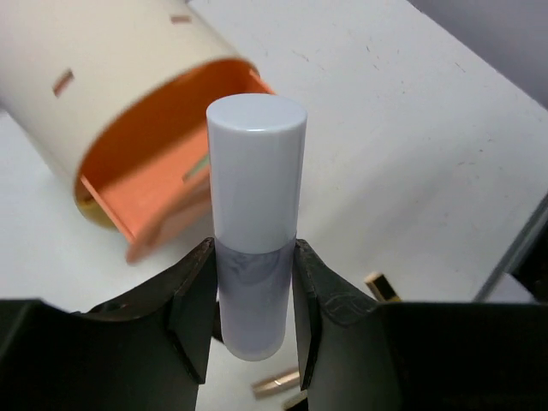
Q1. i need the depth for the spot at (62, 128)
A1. 10.5 inches

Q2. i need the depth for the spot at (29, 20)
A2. 10.8 inches

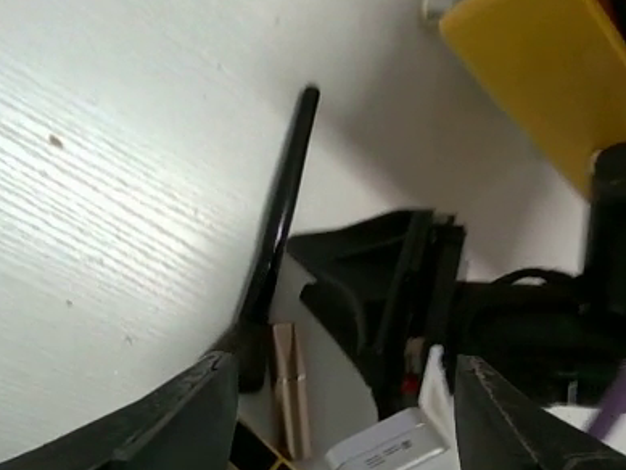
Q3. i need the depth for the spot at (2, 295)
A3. 12.1 inches

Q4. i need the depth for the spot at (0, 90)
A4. 12.5 inches

